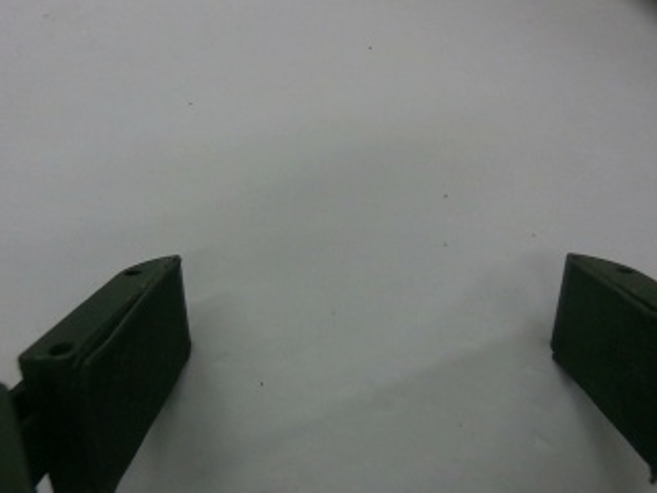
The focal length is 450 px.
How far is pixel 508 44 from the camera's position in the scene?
19.5cm

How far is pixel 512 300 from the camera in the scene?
0.137 metres

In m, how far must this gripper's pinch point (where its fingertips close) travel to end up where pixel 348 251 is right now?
0.033

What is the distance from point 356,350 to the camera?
130 mm

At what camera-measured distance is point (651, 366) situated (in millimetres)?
74

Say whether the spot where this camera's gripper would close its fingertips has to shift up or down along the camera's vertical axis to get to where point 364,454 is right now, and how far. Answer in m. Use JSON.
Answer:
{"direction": "down", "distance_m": 0.047}

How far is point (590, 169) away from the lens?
0.163 m

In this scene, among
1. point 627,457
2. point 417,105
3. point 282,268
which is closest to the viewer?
point 627,457

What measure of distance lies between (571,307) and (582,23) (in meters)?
0.173

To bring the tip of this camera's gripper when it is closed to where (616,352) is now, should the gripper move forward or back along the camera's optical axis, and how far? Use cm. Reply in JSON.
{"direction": "back", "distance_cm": 3.1}

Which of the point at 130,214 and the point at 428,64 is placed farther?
the point at 428,64

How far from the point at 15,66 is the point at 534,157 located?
0.672ft

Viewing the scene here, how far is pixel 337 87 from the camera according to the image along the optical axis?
0.180 m

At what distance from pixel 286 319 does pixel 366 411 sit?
0.035 meters

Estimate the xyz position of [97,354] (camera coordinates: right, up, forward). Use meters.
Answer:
(-0.031, -0.015, 0.061)

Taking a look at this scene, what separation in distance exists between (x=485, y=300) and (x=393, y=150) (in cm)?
6.4

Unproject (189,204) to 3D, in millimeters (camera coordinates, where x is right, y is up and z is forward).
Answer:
(-46, 14, 150)

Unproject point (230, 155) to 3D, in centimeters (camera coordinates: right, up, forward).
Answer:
(-3.5, 3.3, 16.0)

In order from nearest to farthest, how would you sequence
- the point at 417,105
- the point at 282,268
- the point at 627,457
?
the point at 627,457
the point at 282,268
the point at 417,105

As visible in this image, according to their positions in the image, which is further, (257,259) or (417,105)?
(417,105)

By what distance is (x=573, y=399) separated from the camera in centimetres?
10.8

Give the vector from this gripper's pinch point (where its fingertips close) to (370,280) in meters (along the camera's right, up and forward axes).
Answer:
(0.001, -0.003, 0.027)

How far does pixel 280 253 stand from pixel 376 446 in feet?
0.210

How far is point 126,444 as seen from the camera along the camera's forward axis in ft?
0.224

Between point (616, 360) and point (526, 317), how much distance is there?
5.2cm

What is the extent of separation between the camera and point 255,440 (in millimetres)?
118

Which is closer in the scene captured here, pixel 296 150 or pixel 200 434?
pixel 200 434
